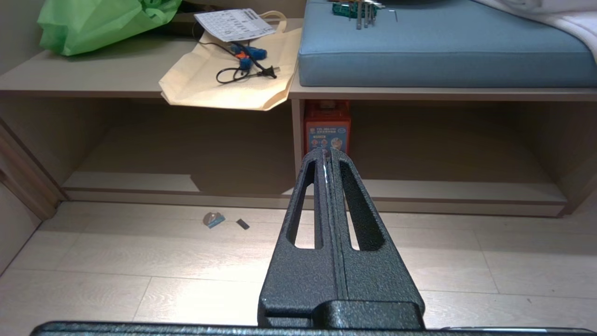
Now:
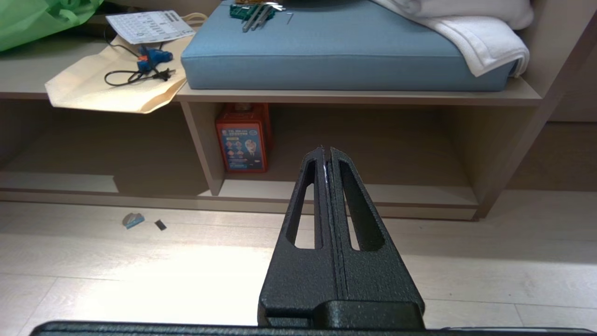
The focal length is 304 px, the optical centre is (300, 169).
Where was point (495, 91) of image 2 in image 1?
out of view
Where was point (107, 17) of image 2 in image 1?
[195, 16]
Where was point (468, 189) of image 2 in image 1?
[553, 186]
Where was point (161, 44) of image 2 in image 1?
[248, 41]
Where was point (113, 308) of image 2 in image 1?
[215, 308]
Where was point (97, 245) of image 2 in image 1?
[184, 244]
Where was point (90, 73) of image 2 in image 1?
[192, 71]
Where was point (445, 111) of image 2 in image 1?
[515, 108]
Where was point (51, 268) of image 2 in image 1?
[142, 267]
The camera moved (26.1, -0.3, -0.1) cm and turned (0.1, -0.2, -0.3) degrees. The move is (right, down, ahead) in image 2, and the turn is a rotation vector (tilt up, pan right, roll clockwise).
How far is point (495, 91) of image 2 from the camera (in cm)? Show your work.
Match in image 1: out of view, so can't triangulate
Estimated depth: about 65.9 cm
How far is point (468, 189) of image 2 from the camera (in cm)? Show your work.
Match in image 1: (553, 186)
Lens distortion: small
Without the rotation = (553, 186) rotated by (-0.1, 0.2, 0.3) degrees = (555, 188)
Disparity in x = 555 - 468 = 87 px
Pixels from centre = 555 - 300 = 255 px
Depth = (focal length * move right - pixels from centre * move ahead) / disparity = (304 * 26.1 - 255 * (-0.1)) / 87 = (7934.4 - (-25.5)) / 87 = 7959.9 / 87 = 91.5 cm
